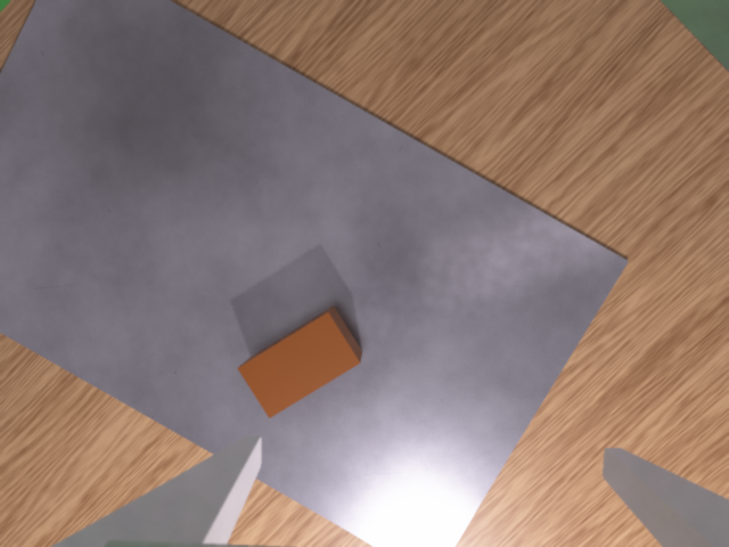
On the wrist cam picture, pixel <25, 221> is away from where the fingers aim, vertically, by 66 mm up.
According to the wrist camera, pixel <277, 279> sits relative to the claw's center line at 27 mm up.
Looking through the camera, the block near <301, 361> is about 311 mm away.
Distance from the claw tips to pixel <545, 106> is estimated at 264 mm.
